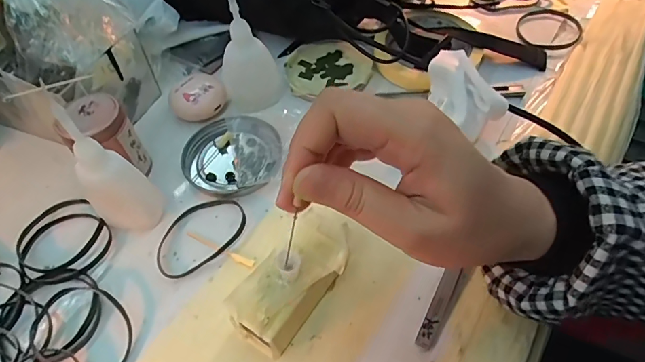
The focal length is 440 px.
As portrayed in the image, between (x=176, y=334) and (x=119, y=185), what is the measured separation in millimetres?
105

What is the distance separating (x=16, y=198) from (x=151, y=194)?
128 millimetres

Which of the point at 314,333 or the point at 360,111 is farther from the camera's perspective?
the point at 314,333

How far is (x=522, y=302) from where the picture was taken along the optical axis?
0.772 feet

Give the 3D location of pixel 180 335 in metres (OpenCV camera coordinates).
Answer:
(-0.089, 0.097, 0.277)

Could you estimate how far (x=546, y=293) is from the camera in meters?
0.225

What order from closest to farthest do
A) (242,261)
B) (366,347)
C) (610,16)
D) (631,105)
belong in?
1. (366,347)
2. (242,261)
3. (631,105)
4. (610,16)

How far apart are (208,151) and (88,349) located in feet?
0.549

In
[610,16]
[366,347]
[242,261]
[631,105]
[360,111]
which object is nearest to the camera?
[360,111]

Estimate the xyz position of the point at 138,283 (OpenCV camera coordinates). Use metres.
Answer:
(-0.124, 0.070, 0.299)

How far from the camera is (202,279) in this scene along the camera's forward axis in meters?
0.300

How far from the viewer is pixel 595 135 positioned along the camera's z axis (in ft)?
1.174

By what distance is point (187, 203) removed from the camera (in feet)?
1.101

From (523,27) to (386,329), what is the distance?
33.7cm

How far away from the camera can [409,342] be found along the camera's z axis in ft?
0.867

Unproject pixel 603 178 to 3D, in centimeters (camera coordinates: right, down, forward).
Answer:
(13.4, -0.1, 20.9)

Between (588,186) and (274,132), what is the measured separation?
0.234 m

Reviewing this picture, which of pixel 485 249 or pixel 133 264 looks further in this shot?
pixel 133 264

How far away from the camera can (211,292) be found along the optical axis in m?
0.293

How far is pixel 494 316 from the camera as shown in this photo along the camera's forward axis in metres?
0.268

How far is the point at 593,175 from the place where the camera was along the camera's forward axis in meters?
0.210

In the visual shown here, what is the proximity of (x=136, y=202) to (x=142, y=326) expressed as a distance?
83mm

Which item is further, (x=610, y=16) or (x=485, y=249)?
(x=610, y=16)
